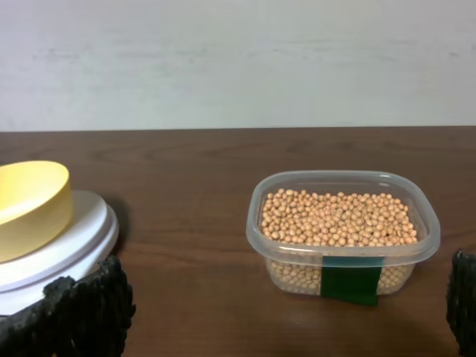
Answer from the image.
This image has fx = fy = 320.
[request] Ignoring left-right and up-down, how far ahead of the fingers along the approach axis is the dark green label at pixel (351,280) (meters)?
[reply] about 0.135m
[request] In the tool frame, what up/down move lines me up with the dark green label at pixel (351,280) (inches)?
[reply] down: 4.6in
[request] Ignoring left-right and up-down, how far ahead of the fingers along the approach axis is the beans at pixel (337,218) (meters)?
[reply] about 0.182m
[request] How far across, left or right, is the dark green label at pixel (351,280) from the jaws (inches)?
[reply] right: 2.2in
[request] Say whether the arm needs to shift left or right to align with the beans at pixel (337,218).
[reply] right
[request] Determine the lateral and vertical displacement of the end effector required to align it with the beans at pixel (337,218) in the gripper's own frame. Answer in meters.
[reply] right: 0.050m / down: 0.087m
